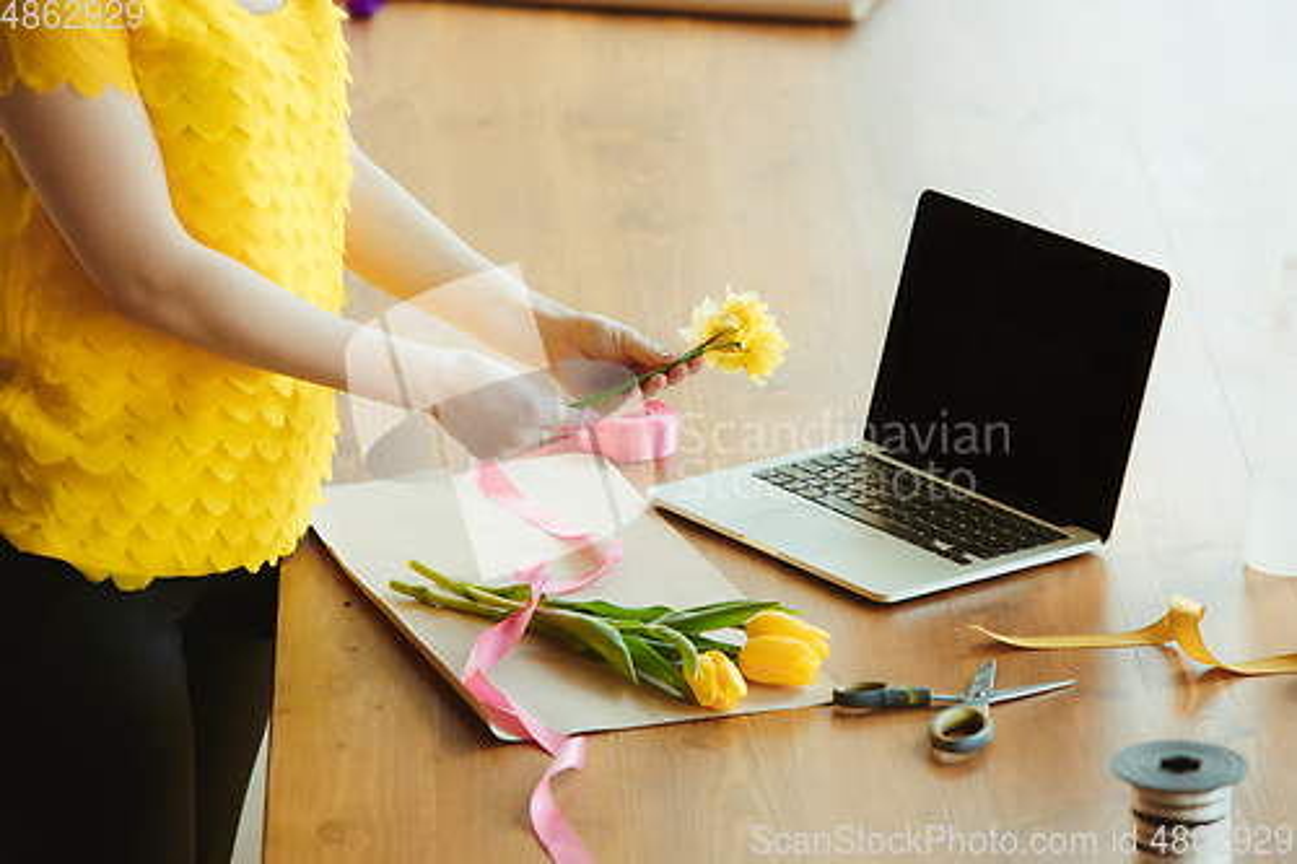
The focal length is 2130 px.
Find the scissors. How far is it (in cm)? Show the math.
Position in the image: (950, 720)
Edge pixels: (833, 701), (1070, 686)
Apparent size = √((1070 - 833)² + (701 - 686)²) = 237 px
True size ≈ 14.2 cm
Distance = focal length × true size / apparent size = 2130 × 14.2 / 237 = 127.6 cm
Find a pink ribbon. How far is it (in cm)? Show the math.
Position in the image: (530, 725)
Edge pixels: (517, 569), (566, 862)
Apparent size = √((566 - 517)² + (862 - 569)²) = 297 px
True size ≈ 17.6 cm
Distance = focal length × true size / apparent size = 2130 × 17.6 / 297 = 126.2 cm
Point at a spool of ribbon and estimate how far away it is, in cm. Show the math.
Position in the image: (634, 434)
Edge pixels: (577, 442), (678, 426)
Apparent size = √((678 - 577)² + (442 - 426)²) = 102 px
True size ≈ 7.7 cm
Distance = focal length × true size / apparent size = 2130 × 7.7 / 102 = 160.8 cm
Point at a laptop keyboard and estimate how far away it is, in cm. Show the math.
Position in the image: (909, 507)
Edge pixels: (753, 473), (1064, 538)
Apparent size = √((1064 - 753)² + (538 - 473)²) = 318 px
True size ≈ 22.7 cm
Distance = focal length × true size / apparent size = 2130 × 22.7 / 318 = 152.0 cm
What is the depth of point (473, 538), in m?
1.483
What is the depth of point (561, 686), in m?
1.318
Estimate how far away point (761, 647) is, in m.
1.311
